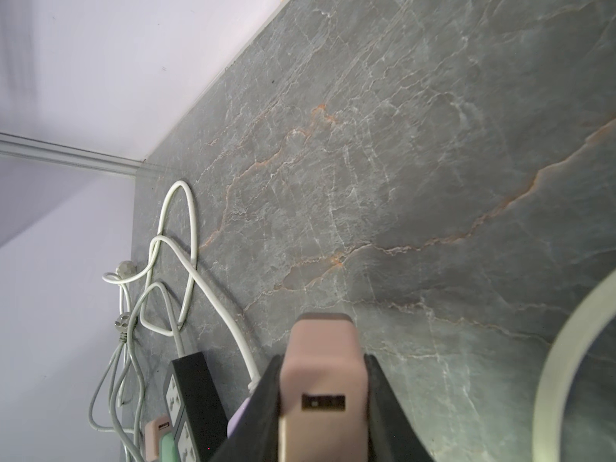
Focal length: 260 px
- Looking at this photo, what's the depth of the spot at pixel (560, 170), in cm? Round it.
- 9 cm.
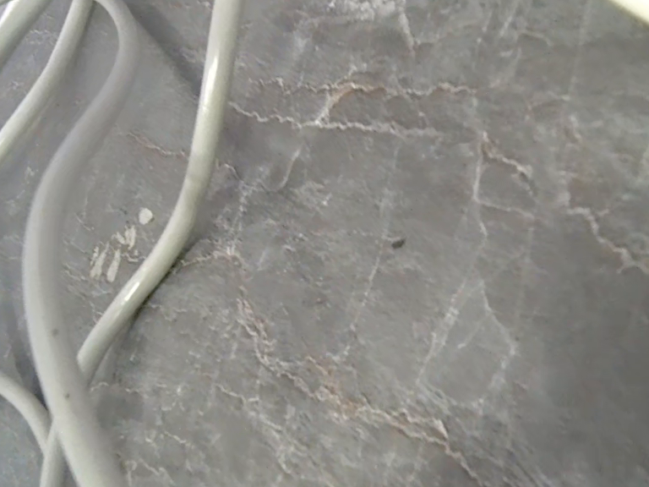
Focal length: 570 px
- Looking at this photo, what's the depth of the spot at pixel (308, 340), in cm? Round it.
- 15 cm.
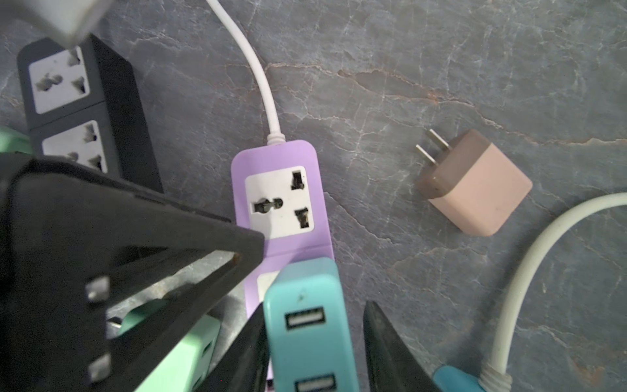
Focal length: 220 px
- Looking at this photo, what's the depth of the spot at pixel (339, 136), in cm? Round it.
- 16 cm.
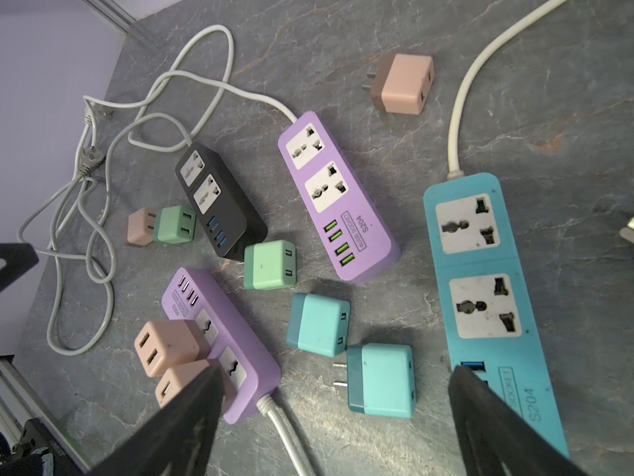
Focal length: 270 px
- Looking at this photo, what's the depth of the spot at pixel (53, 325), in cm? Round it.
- 50 cm.
